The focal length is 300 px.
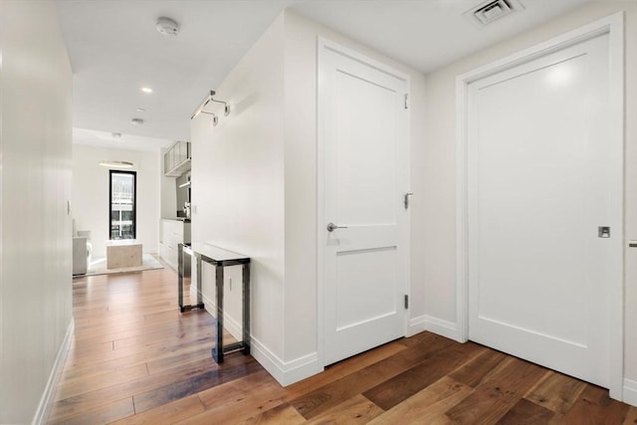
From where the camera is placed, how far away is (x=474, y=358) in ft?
7.55

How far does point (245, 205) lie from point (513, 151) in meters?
2.15

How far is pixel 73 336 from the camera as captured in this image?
2.68 metres

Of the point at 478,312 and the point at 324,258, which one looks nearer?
the point at 324,258

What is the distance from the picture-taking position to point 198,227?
3.75 meters

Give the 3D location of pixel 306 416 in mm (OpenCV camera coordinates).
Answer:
(-68, 1109, 1649)

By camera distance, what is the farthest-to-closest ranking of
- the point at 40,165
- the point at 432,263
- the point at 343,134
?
the point at 432,263 > the point at 343,134 > the point at 40,165

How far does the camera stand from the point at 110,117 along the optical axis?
4.08m

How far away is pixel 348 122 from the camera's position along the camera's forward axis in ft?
7.56

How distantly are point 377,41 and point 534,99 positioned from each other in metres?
1.23

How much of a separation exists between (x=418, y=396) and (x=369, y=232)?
44.8 inches

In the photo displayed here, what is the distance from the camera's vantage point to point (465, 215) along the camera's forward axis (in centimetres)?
259

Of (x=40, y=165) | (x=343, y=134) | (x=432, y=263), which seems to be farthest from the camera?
(x=432, y=263)

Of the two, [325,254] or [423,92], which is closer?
[325,254]

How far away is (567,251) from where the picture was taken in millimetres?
2059

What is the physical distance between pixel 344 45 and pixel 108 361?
2926 mm

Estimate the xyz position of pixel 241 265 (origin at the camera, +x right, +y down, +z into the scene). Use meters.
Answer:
(-0.64, 0.43, 2.50)

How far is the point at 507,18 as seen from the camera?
6.79 feet

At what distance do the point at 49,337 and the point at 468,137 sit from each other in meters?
3.33

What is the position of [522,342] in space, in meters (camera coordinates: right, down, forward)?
(1.53, 0.98, 2.27)

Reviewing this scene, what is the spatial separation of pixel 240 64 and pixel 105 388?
2581 millimetres

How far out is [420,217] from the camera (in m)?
2.86
